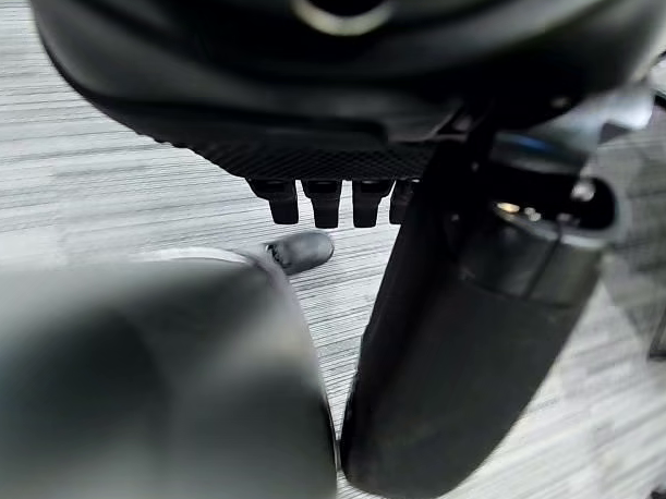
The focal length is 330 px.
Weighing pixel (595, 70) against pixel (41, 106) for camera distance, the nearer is pixel (595, 70).
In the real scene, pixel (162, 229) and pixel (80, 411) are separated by 52.1cm, point to point.
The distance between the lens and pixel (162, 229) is 56.0cm.
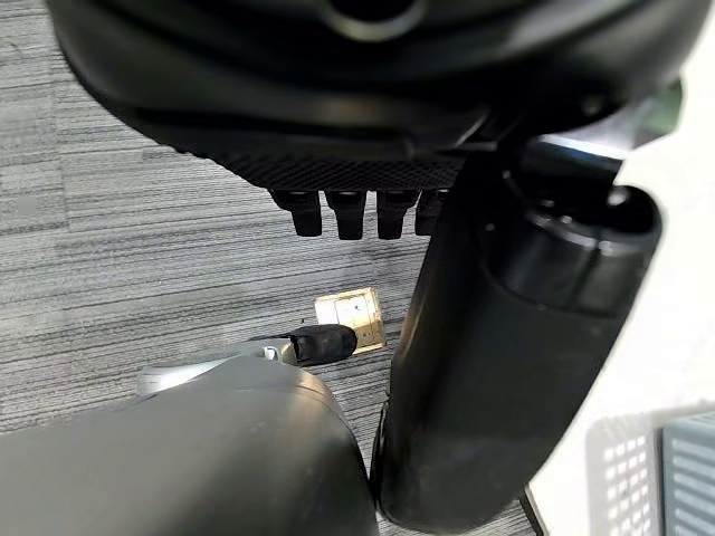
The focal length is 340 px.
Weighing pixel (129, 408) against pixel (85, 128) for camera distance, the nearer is pixel (129, 408).
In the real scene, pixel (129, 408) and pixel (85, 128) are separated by 72.6cm, point to point.
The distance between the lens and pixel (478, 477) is 6.4cm.
